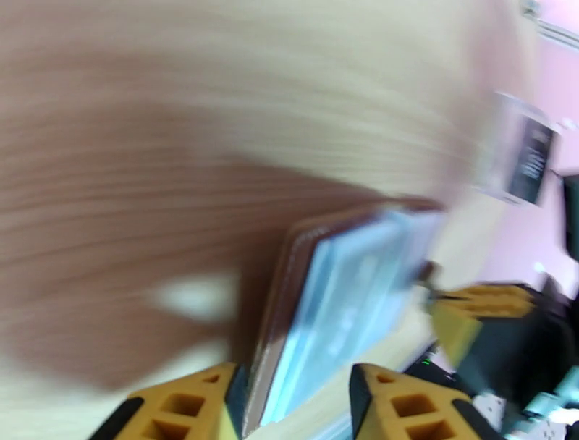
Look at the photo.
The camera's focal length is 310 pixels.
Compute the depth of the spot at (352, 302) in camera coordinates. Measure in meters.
0.122
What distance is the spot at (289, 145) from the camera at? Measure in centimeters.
8.4
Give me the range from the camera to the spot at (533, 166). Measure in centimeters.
24.2
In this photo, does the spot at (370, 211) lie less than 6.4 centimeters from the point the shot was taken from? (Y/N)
N
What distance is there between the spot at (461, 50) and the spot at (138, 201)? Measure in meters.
0.176
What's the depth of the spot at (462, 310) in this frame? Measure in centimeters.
14.6
